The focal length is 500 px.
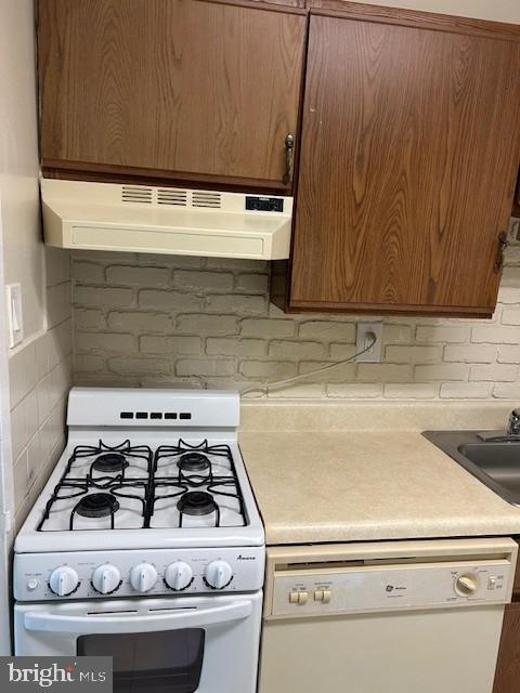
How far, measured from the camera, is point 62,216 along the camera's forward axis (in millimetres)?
1128

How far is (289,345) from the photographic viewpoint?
5.57ft

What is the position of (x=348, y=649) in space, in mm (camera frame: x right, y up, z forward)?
(207, -710, 1175)

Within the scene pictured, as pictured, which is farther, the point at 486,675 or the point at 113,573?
the point at 486,675

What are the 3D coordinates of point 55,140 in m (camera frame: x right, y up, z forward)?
(-0.48, 0.48, 1.17)

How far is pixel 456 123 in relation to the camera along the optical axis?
4.33ft

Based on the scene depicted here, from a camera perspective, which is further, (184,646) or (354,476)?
(354,476)

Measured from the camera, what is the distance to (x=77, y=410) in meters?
1.46

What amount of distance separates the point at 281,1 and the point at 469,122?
22.4 inches

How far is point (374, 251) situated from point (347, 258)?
77mm

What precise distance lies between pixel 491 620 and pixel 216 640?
0.68 m

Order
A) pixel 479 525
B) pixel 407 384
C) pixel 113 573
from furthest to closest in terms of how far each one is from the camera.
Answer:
1. pixel 407 384
2. pixel 479 525
3. pixel 113 573

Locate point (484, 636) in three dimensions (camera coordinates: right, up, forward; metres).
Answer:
(0.56, -0.72, 1.24)

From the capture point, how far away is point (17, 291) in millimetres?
1033

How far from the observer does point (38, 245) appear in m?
1.19

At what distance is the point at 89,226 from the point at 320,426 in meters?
1.00

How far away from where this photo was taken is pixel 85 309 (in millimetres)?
1569

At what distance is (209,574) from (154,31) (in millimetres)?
1215

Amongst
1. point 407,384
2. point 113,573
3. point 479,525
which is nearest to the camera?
point 113,573

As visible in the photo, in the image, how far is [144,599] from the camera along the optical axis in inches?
41.1

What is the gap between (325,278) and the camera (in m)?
1.34

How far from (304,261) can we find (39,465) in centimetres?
84
